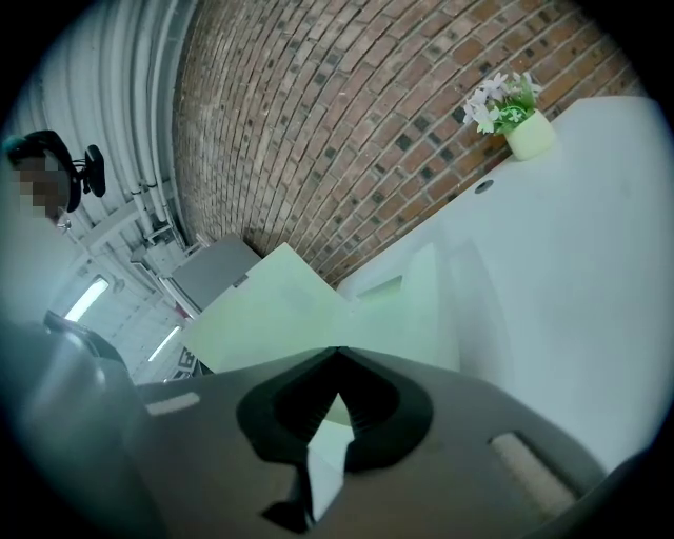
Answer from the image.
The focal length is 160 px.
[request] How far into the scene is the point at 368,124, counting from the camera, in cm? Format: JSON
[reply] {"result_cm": 38.6}
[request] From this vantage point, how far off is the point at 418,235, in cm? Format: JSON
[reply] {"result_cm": 46.1}
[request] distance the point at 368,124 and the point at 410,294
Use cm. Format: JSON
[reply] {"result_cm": 51.3}
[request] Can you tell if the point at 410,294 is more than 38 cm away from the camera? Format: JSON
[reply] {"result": false}
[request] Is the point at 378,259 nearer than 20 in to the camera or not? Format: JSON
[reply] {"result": false}
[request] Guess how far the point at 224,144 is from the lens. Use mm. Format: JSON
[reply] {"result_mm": 615}
